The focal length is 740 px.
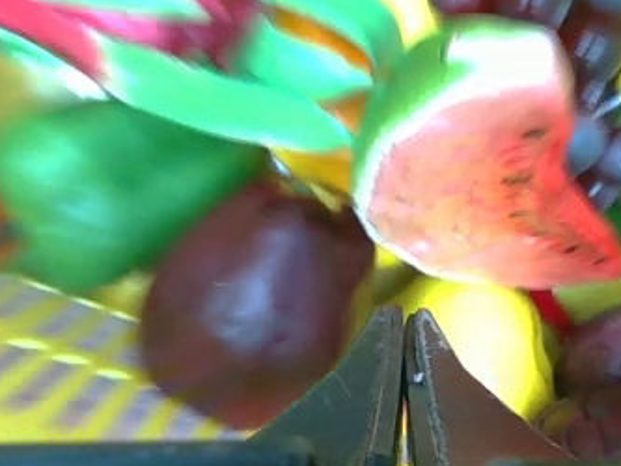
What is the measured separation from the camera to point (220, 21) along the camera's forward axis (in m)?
0.223

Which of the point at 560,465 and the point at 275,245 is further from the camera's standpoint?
the point at 275,245

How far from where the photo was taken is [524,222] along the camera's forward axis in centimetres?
20.4

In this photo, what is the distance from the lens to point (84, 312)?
0.942ft

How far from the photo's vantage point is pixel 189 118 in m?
0.223

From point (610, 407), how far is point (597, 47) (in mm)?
113

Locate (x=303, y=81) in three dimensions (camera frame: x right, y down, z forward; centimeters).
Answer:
(-0.2, -4.4, 21.6)

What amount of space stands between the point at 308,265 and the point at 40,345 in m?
0.097

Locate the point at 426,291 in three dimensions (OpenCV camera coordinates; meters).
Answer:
(0.043, 0.022, 0.269)

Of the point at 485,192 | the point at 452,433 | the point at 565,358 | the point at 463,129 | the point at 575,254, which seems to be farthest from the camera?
the point at 565,358

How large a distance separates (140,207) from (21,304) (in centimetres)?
6.1

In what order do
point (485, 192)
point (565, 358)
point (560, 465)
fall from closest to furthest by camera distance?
point (560, 465)
point (485, 192)
point (565, 358)

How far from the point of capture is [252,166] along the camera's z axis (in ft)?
0.886

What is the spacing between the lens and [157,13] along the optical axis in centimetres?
21.9

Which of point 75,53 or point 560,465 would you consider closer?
point 560,465

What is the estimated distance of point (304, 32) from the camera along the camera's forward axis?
8.61 inches

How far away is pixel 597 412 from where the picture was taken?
0.739ft

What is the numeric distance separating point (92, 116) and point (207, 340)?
0.278ft

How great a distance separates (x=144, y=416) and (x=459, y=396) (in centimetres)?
16.9

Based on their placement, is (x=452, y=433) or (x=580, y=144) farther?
(x=580, y=144)

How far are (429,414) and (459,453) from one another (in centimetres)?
1.5

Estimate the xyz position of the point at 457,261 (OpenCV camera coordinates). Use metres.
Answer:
(0.045, 0.009, 0.221)

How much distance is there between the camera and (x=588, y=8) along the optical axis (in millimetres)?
201
